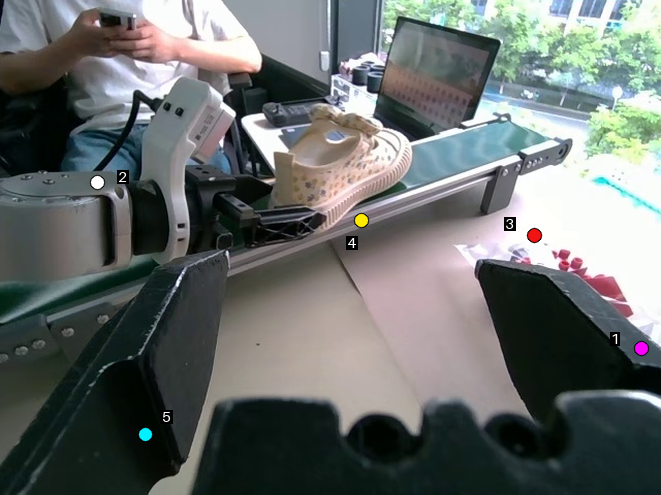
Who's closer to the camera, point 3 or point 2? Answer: point 2
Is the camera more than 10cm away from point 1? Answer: nope
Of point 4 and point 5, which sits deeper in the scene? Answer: point 4
